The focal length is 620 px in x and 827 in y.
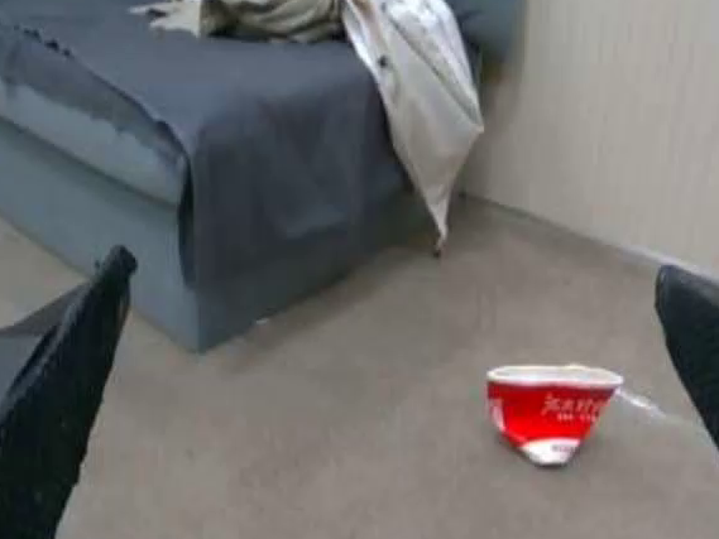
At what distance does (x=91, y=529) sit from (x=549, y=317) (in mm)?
716

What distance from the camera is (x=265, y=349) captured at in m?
0.899

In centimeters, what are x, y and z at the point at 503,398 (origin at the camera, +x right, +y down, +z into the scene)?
(16.8, 11.4, 72.4)

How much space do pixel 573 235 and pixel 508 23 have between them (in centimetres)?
34.8

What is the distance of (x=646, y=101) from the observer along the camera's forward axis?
3.753ft

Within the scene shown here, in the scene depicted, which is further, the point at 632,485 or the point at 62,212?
the point at 62,212

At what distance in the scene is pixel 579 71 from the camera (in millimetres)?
1205

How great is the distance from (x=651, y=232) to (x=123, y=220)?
94.5cm

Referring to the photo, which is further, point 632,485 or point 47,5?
point 47,5

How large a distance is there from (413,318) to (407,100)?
0.261 meters

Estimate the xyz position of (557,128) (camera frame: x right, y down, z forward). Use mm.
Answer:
(397, -211, 1252)

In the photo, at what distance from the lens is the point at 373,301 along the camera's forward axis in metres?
1.023

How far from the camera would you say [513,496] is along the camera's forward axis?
688 mm

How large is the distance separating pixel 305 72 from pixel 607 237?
2.240 feet

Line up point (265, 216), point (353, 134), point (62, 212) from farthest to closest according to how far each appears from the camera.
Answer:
point (62, 212) > point (353, 134) > point (265, 216)

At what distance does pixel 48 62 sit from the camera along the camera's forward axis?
0.910m

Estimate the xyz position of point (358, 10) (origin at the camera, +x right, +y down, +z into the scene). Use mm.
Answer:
(-2, -316, 1022)

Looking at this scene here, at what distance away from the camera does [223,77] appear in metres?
0.847

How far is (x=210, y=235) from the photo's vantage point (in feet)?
2.492

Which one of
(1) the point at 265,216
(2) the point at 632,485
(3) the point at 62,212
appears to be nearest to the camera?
(2) the point at 632,485

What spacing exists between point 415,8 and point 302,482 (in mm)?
638

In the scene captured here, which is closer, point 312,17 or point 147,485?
point 147,485

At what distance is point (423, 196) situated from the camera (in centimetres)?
108.8
